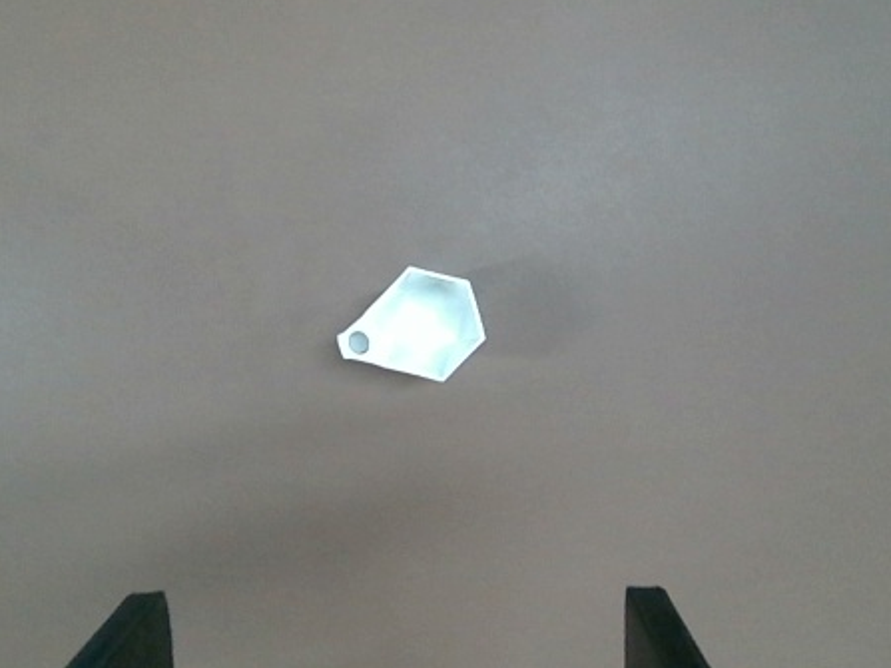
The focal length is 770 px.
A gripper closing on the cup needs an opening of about 0.100 meters.
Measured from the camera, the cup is 0.630 meters away.
